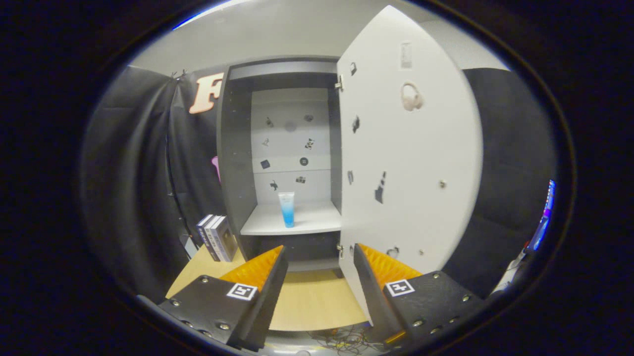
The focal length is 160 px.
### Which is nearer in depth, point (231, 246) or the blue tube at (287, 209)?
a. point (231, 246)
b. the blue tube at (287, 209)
b

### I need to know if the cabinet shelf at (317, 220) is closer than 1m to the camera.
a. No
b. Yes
b

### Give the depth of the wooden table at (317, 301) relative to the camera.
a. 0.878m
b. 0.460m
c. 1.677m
b

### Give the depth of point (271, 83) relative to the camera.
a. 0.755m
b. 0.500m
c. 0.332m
b

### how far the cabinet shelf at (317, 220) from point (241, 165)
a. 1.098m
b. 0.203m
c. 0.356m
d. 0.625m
c

